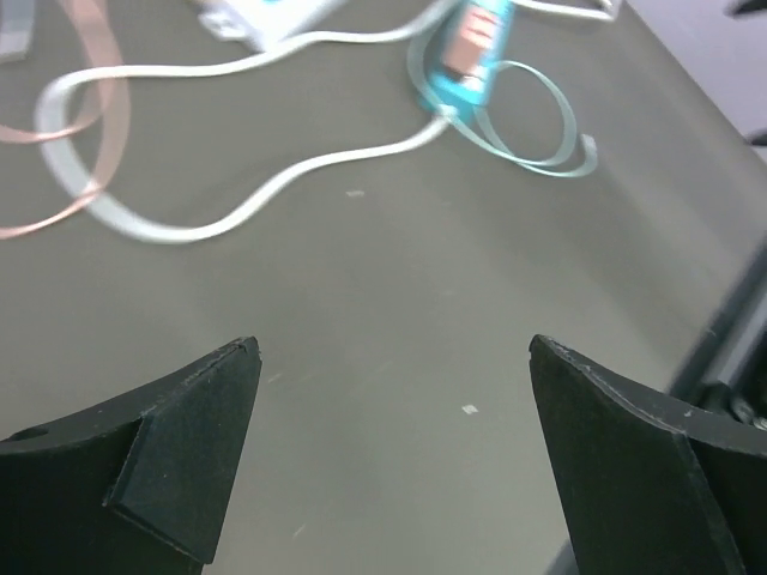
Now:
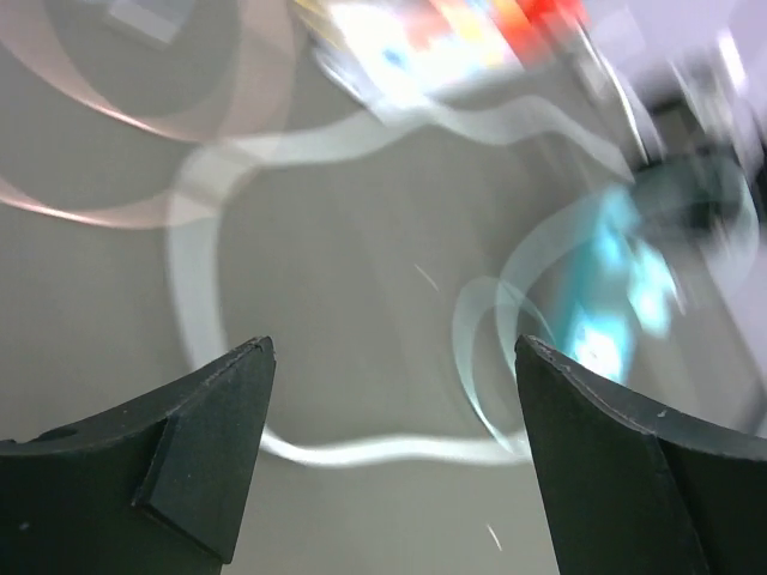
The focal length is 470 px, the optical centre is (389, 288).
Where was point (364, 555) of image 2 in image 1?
[336, 449]
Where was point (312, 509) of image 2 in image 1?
[277, 423]
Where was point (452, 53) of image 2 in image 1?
out of view
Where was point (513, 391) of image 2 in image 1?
[468, 275]
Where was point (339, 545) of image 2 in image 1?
[310, 446]
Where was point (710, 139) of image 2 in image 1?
out of view
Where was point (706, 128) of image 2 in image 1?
out of view
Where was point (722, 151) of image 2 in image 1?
out of view
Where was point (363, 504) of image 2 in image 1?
[326, 409]
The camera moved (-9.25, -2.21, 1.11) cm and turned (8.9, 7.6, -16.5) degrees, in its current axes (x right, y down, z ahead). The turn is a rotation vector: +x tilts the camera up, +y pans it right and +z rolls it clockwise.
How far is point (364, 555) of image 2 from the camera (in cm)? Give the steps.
In image 1: (336, 449)
Lens distortion: small
Without the rotation = (336, 449) rotated by (-8.9, -7.6, 16.5) degrees = (207, 508)
Parallax in x = 207 − 364 = -157 px
Pixels from centre = 207 − 389 = -182 px
Depth = (focal length × move right − pixels from centre × move ahead) ÷ parallax = (470 × (-9.25) − (-182) × 1.11) ÷ (-157) = (-4347.5 − (-202.02)) ÷ (-157) = -4145.48 ÷ (-157) = 26.4 cm
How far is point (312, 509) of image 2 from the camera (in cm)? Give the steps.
In image 1: (277, 423)
Lens distortion: small
Without the rotation = (277, 423) rotated by (-8.9, -7.6, 16.5) degrees = (152, 462)
Parallax in x = 152 − 312 = -160 px
Pixels from centre = 152 − 389 = -237 px
Depth = (focal length × move right − pixels from centre × move ahead) ÷ parallax = (470 × (-9.25) − (-237) × 1.11) ÷ (-160) = (-4347.5 − (-263.07)) ÷ (-160) = -4084.43 ÷ (-160) = 25.5 cm
